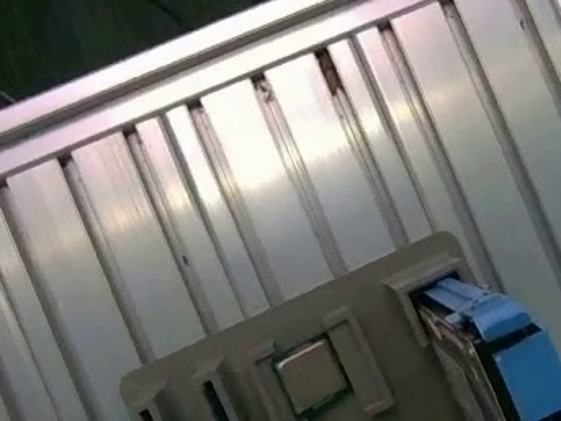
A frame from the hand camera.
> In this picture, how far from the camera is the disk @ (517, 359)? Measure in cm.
About 21.6 cm
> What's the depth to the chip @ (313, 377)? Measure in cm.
About 35.5 cm
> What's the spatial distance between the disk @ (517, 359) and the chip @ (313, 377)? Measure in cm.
About 16.2 cm
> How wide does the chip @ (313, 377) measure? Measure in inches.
About 1.2 in
